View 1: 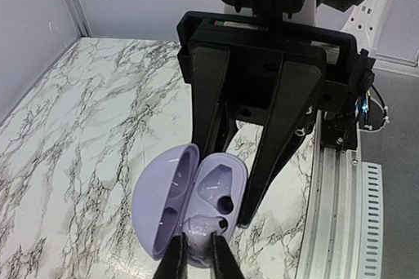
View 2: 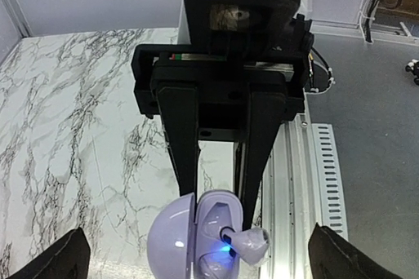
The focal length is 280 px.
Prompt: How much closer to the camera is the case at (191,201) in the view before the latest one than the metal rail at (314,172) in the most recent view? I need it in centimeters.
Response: 28.6

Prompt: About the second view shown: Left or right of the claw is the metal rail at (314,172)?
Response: right

